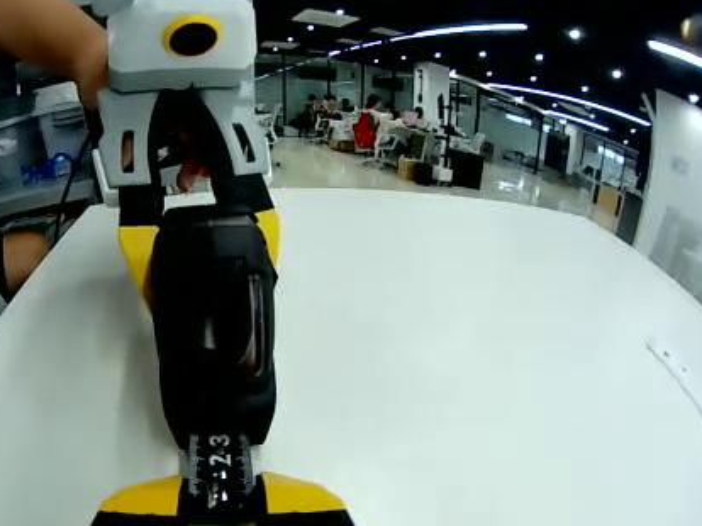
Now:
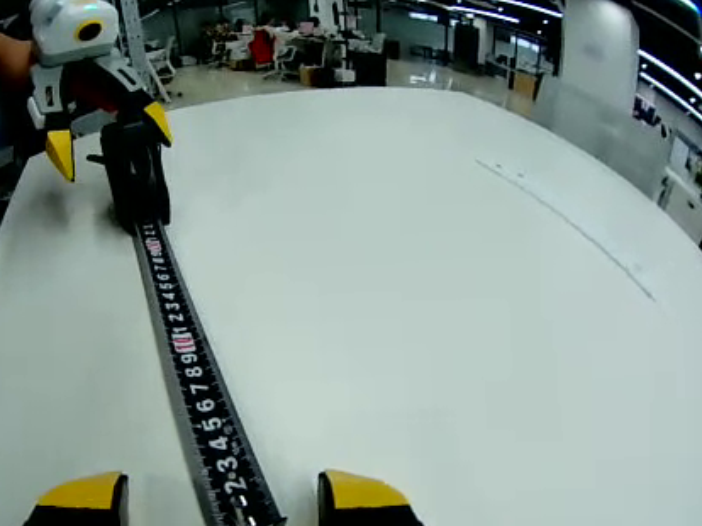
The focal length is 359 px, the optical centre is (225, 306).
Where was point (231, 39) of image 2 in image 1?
[335, 118]
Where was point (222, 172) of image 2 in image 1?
[361, 329]
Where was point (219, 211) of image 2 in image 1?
[359, 436]
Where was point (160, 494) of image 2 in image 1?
out of view
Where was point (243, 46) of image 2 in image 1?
[346, 127]
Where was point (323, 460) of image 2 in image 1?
out of view
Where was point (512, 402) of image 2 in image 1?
out of view
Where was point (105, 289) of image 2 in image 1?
out of view
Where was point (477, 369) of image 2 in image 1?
out of view
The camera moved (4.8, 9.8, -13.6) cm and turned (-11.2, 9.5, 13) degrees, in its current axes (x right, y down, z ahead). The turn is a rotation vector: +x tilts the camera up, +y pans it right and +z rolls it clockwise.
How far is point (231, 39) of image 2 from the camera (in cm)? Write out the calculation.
In image 1: (335, 118)
Lens distortion: too large to triangulate
Depth by eye ≈ 458.1 cm
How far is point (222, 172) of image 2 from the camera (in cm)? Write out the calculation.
In image 1: (361, 329)
Lens distortion: too large to triangulate
Depth by eye ≈ 35.7 cm
